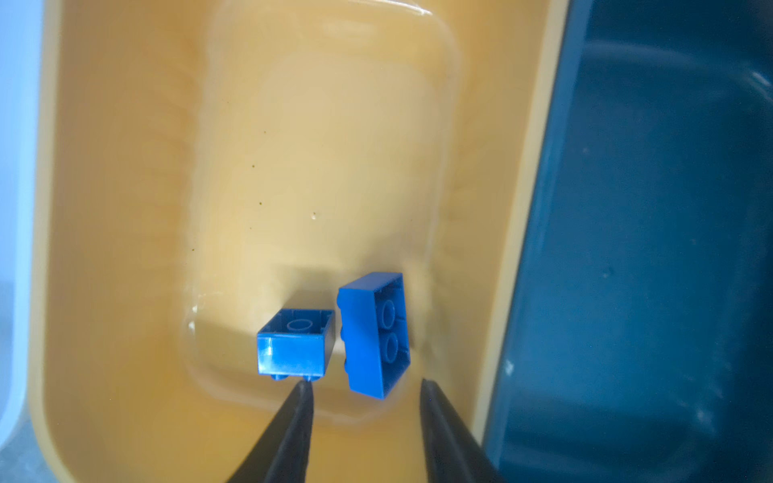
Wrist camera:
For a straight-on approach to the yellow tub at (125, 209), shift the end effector 10.5 cm to the left and 4.5 cm up.
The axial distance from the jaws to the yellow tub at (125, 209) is 5.3 cm.
